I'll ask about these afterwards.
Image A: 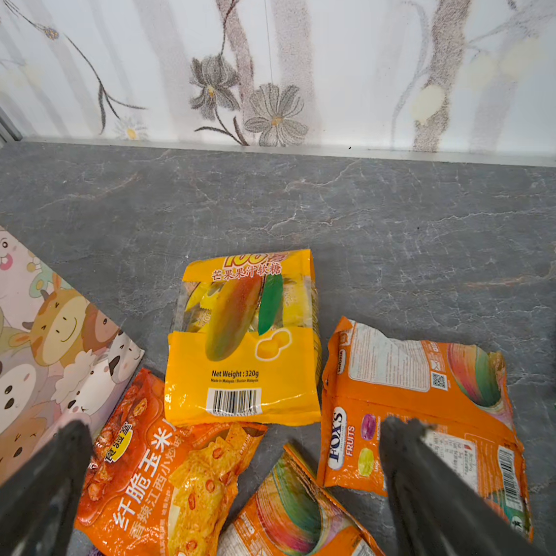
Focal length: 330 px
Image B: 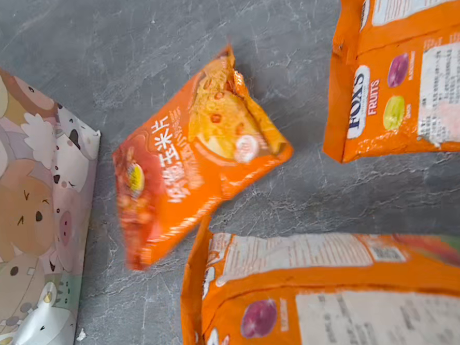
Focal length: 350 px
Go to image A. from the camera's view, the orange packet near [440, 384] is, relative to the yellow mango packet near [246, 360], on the right.
